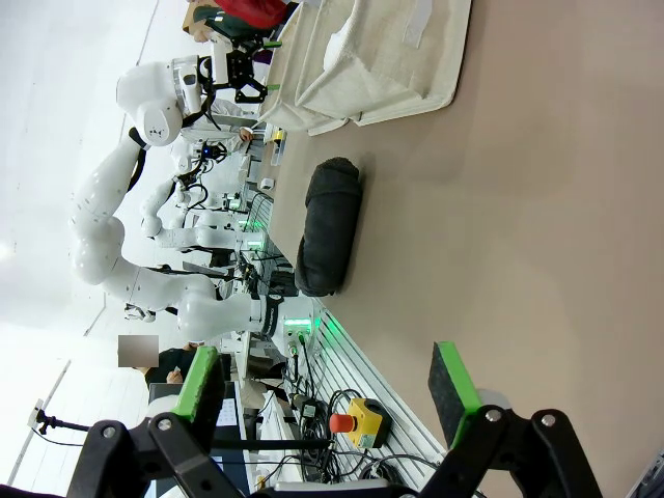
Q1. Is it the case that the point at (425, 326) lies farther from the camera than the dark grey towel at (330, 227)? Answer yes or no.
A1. no

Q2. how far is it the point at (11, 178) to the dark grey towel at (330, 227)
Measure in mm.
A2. The distance is about 5330 millimetres.

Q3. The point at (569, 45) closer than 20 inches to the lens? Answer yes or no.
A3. yes

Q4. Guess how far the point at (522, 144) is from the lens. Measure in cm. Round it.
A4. I'd say 27 centimetres.

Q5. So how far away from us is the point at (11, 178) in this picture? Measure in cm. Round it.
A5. Close to 359 centimetres.

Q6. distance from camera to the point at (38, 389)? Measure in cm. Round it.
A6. About 294 centimetres.

